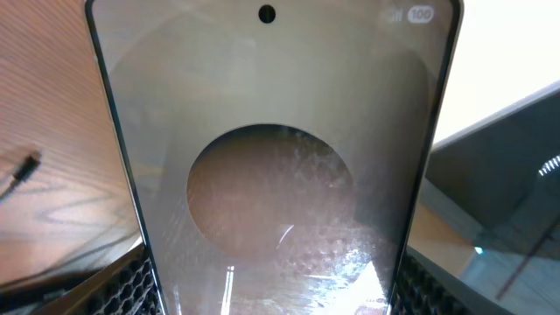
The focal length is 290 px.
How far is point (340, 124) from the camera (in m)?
0.077
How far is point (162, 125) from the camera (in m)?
0.079
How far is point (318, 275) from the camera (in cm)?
9.6
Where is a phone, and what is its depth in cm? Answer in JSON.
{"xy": [275, 93], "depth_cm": 7.3}
